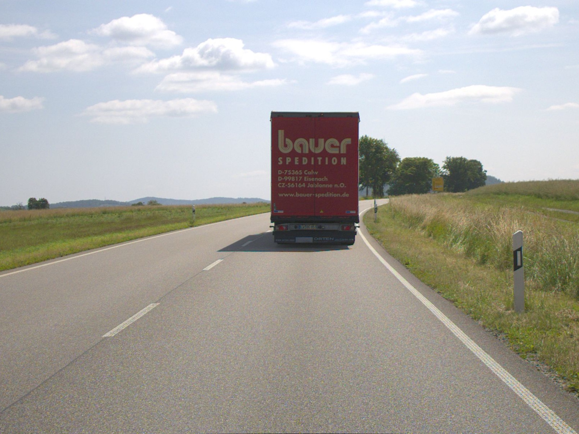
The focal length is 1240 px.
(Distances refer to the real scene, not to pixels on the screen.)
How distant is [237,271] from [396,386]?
565 inches

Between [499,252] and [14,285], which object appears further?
[499,252]

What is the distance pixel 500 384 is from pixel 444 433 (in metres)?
2.26

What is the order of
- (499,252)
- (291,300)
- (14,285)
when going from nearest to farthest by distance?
(291,300) < (14,285) < (499,252)

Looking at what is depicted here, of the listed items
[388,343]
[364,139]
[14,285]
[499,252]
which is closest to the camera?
[388,343]

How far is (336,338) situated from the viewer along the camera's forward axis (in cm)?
1326

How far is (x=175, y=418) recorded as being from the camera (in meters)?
8.44

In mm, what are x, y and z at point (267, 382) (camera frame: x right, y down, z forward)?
(-181, 1331, 10060)

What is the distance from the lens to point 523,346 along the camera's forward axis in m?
12.7

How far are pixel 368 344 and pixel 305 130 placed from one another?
22581mm

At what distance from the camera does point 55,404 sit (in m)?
9.11

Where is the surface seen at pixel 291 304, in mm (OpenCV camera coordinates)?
(32, 1218, 17316)

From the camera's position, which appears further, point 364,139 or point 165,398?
point 364,139

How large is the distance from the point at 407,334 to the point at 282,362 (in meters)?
2.81

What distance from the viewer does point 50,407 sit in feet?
29.1

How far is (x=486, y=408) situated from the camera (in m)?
9.00

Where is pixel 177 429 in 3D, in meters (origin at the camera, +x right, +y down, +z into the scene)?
(-0.73, 1.38, 8.11)

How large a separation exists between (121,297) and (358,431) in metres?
10.7

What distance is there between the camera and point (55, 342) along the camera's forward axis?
1278cm

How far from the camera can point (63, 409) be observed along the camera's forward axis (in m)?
8.97

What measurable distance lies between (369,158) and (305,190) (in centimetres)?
205

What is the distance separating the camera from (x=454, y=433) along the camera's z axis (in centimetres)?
815

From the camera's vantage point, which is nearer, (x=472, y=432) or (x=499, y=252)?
(x=472, y=432)
